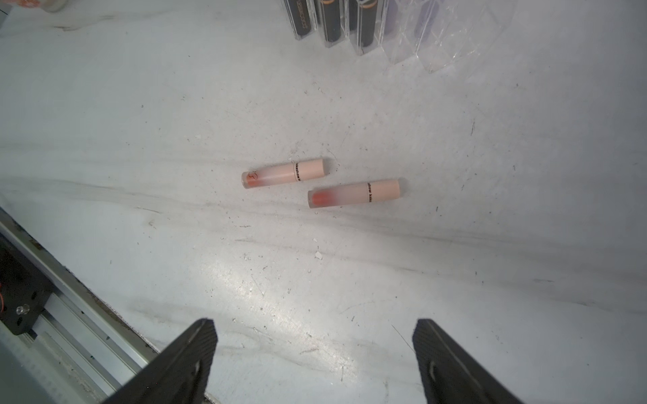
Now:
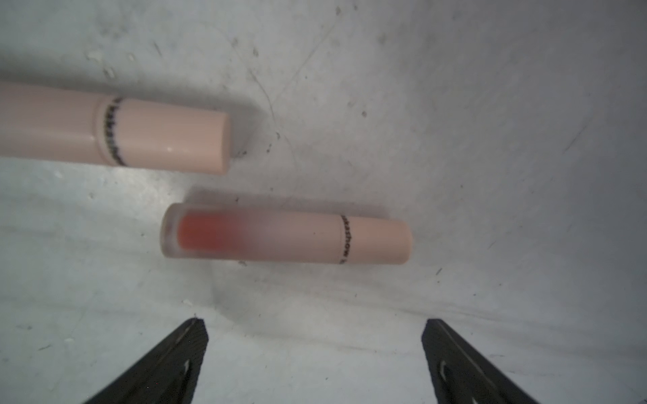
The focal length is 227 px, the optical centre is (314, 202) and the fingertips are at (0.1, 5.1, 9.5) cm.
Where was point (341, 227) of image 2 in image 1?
[367, 187]
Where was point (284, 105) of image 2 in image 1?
[339, 155]
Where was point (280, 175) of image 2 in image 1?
[342, 177]
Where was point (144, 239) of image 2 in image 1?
[300, 211]
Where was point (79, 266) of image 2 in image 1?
[280, 226]
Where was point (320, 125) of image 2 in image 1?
[352, 157]
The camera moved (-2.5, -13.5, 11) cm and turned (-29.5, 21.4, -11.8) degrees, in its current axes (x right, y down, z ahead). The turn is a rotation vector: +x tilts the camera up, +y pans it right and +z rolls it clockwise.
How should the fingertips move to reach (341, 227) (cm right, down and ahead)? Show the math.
In image 1: (367, 187)
Lens distortion: small
Corrected for the turn = (367, 187) rotated by (29.5, -21.4, 11.8) degrees = (297, 59)
Disparity in y = 59 - 227 = -168 px
Pixels from centre = 59 - 202 = -143 px
Depth = (focal length * move down - pixels from centre * move ahead) / disparity = (227 * (-13.5) - (-143) * 11) / (-168) = (-3064.5 - (-1573)) / (-168) = -1491.5 / (-168) = 8.9 cm
Right of the camera = (x - centre x) * depth / focal length = (341 - 314) * 8.9 / 227 = 1.1 cm
Down from the camera = (y - centre y) * depth / focal length = (227 - 202) * 8.9 / 227 = 1.0 cm
Offset = (right, down, depth) - fingertips = (1.1, 1.0, 8.9) - (0.1, 5.1, 9.5) = (1.0, -4.1, -0.6) cm
Between the fingers? no
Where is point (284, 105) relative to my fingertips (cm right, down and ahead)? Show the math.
In image 1: (339, 155)
Lens distortion: small
Corrected for the turn = (339, 155) rotated by (29.5, -21.4, 11.8) degrees = (273, -2)
Disparity in y = -2 - 105 = -107 px
Pixels from centre = -2 - 202 = -204 px
Depth = (focal length * move down - pixels from centre * move ahead) / disparity = (227 * (-13.5) - (-204) * 11) / (-107) = (-3064.5 - (-2244)) / (-107) = -820.5 / (-107) = 7.7 cm
Right of the camera ~ -1.0 cm
Down from the camera ~ -3.0 cm
Offset = (right, down, depth) - fingertips = (-1.0, -3.0, 7.7) - (0.1, 5.1, 9.5) = (-1.1, -8.1, -1.8) cm
Between the fingers? no
